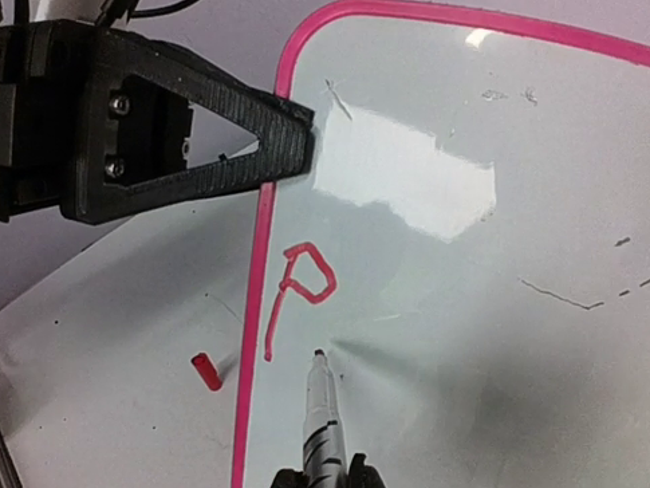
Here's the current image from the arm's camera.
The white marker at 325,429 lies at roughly 104 millimetres from the camera.
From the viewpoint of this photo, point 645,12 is 399 millimetres away.
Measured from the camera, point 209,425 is 330 millimetres away.
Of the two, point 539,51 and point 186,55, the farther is point 186,55.
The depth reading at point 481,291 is 130 millimetres.
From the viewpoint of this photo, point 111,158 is 141 millimetres away.
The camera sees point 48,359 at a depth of 386 millimetres.
